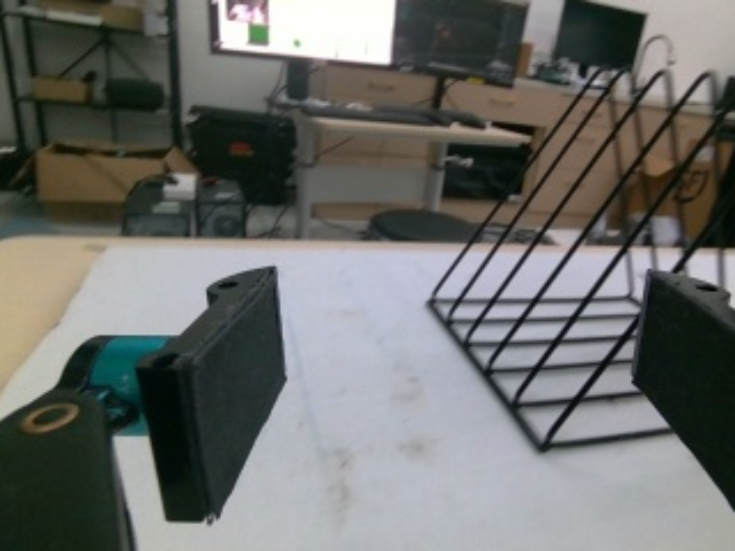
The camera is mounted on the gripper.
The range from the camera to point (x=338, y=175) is 202.1 centimetres.
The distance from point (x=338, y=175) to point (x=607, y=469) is 187.7 centimetres.
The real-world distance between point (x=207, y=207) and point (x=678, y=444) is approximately 161.5 centimetres.
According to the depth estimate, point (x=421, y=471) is 21.8 centimetres from the camera.
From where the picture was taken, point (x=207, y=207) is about 167.6 centimetres away.
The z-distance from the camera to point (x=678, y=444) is 24.3 centimetres.
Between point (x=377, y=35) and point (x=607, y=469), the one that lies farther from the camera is point (x=377, y=35).
